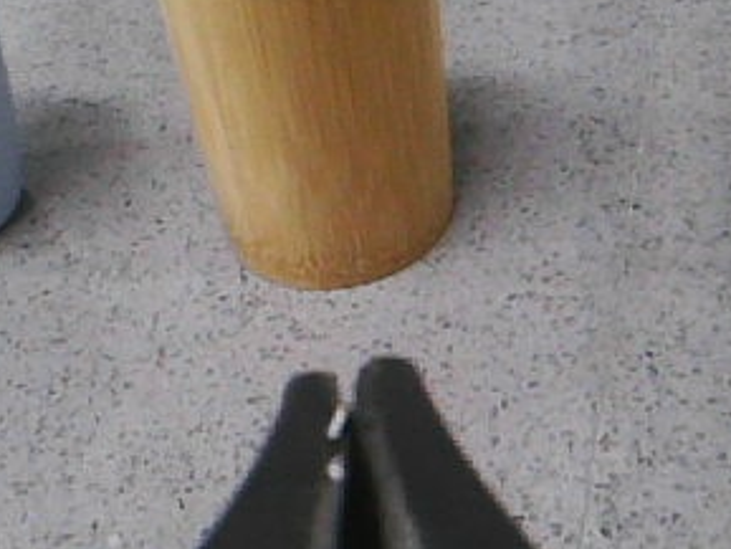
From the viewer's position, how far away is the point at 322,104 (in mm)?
341

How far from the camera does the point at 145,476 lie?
35.5 centimetres

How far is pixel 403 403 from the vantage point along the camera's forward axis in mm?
105

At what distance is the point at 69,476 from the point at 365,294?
0.103 meters

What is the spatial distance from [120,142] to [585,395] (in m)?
0.204

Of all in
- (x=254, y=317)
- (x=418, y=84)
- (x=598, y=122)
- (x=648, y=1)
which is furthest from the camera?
(x=648, y=1)

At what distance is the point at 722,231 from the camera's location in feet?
1.305

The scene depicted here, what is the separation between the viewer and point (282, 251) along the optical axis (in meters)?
0.385

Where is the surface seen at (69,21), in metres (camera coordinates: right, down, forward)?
(-0.129, -0.109, 0.531)

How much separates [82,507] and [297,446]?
0.876 ft

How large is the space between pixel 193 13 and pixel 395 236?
101 millimetres

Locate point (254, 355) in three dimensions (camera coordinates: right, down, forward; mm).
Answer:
(-34, 24, 381)

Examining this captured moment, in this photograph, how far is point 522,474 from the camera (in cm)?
34.2

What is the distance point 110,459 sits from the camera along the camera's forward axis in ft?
1.184

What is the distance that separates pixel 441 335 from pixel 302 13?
0.366 ft

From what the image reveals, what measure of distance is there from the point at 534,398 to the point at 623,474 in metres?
0.033

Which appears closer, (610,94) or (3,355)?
(3,355)

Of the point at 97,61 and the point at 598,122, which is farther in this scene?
the point at 97,61

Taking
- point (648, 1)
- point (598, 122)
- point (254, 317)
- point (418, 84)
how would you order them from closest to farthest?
point (418, 84)
point (254, 317)
point (598, 122)
point (648, 1)

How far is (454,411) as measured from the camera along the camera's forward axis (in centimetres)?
35.9

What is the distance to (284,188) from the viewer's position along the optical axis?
363 mm

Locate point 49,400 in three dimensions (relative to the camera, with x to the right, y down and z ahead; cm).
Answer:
(-9.4, 3.7, 37.8)

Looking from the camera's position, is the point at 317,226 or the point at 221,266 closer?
the point at 317,226
